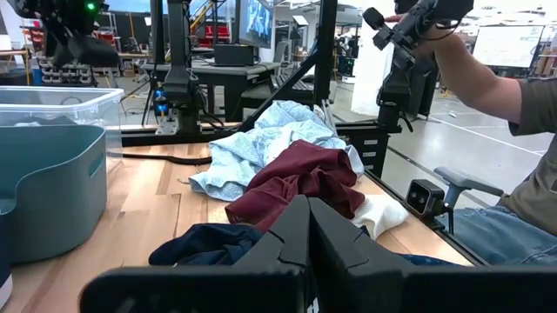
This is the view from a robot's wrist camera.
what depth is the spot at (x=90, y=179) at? 15.0 inches
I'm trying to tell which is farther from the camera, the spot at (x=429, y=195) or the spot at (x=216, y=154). the spot at (x=216, y=154)
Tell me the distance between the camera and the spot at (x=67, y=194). 13.3 inches
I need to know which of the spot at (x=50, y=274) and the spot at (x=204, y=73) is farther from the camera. the spot at (x=204, y=73)
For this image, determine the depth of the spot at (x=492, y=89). 24.7 inches
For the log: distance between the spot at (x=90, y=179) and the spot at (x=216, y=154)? 11.0 inches
